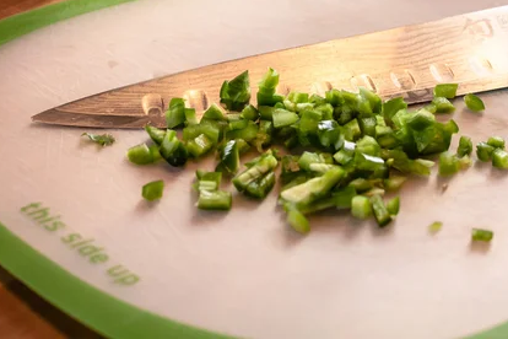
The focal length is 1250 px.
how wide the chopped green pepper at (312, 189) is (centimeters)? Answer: 0.7 centimeters.
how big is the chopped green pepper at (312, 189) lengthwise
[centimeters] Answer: 2.2 centimeters.
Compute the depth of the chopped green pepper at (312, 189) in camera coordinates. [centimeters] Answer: 40.7 centimeters.
